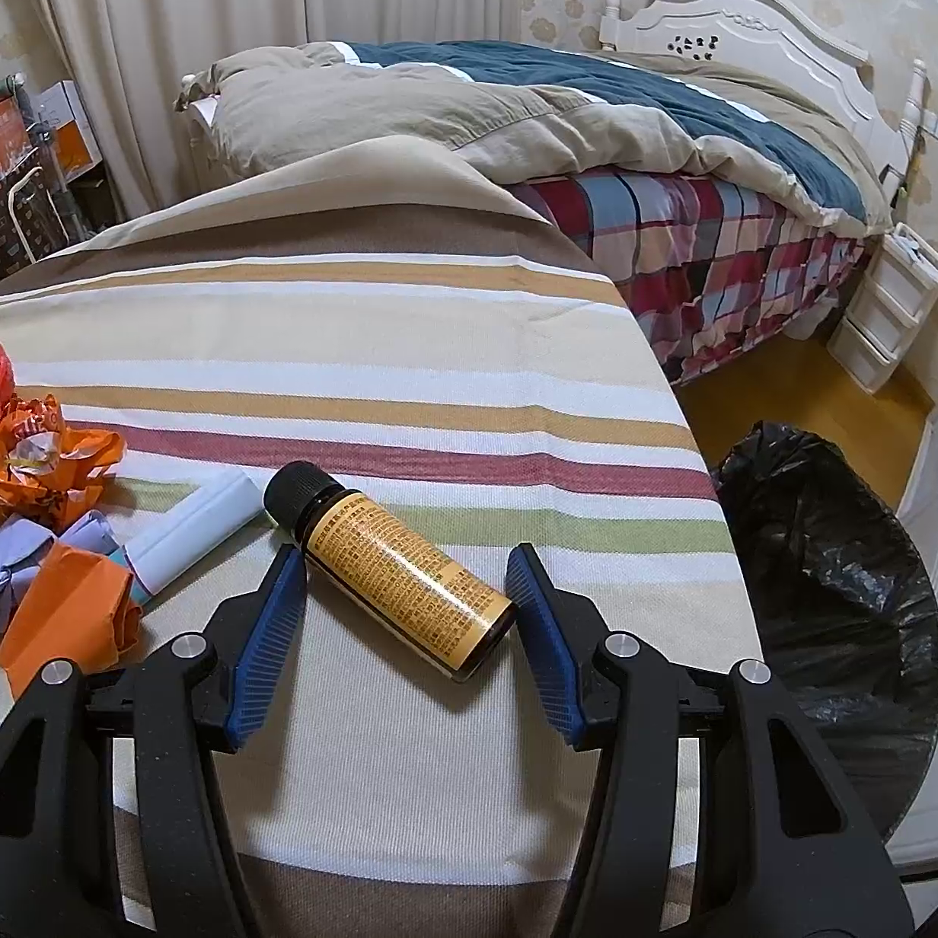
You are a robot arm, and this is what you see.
> Which way should the wrist shift in the image, right or left, to go from hovering above the white tube to hovering above the brown bottle @ x=400, y=569?
Right
> Is the left half of the image free of the white tube?
No
